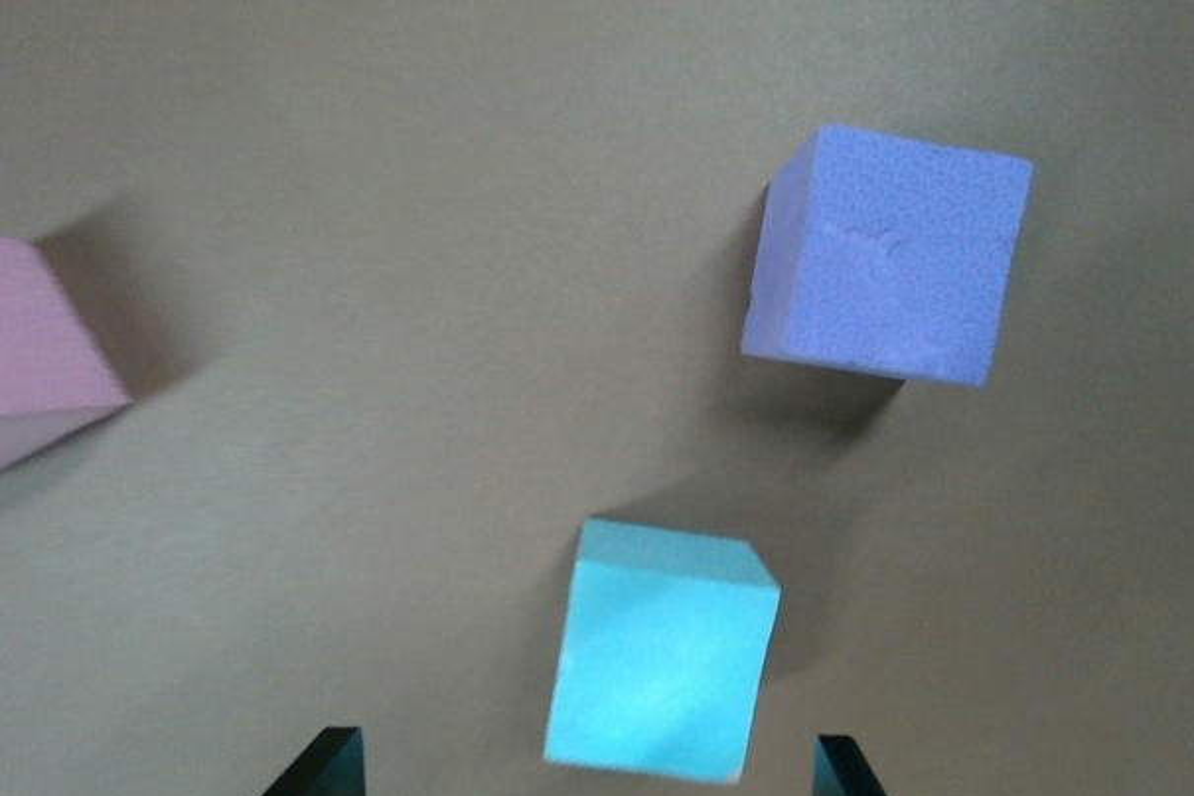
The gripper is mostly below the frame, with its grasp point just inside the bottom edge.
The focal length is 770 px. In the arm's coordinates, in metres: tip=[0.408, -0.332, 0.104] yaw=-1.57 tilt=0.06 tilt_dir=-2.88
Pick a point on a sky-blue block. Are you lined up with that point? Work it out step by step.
Sky-blue block: at (673, 611)
Where the gripper would land: (598, 675)
Error right in the picture: about 0.022 m
Error up in the picture: about 0.018 m
Picture right, in the arm's axes = (cos(yaw), sin(yaw)) = (cos(-1.57), sin(-1.57)) = (0.001, -1.000)
Picture up, in the arm's axes = (-sin(yaw), cos(yaw)) = (1.000, 0.001)
Move = error right * picture right + error up * picture up = 0.022 * (0.001, -1.000) + 0.018 * (1.000, 0.001) = (0.018, -0.022) m
Target = tip + move = (0.408, -0.332) + (0.018, -0.022) = (0.426, -0.354) m
Distance to move = sqrt(0.018^2 + (-0.022)^2) = 0.028 m
Lined up (within 0.02 m)? 0.028 >= 0.02, so no
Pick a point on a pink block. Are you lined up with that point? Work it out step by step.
Pink block: at (60, 386)
Where the gripper would land: (598, 675)
Error right in the picture: about -0.162 m
Error up in the picture: about 0.084 m
Picture right, in the arm's axes = (cos(yaw), sin(yaw)) = (cos(-1.57), sin(-1.57)) = (0.001, -1.000)
Picture up, in the arm's axes = (-sin(yaw), cos(yaw)) = (1.000, 0.001)
Move = error right * picture right + error up * picture up = -0.162 * (0.001, -1.000) + 0.084 * (1.000, 0.001) = (0.084, 0.162) m
Target = tip + move = (0.408, -0.332) + (0.084, 0.162) = (0.492, -0.170) m
Distance to move = sqrt(0.084^2 + 0.162^2) = 0.182 m
Lined up (within 0.02 m)? 0.182 >= 0.02, so no
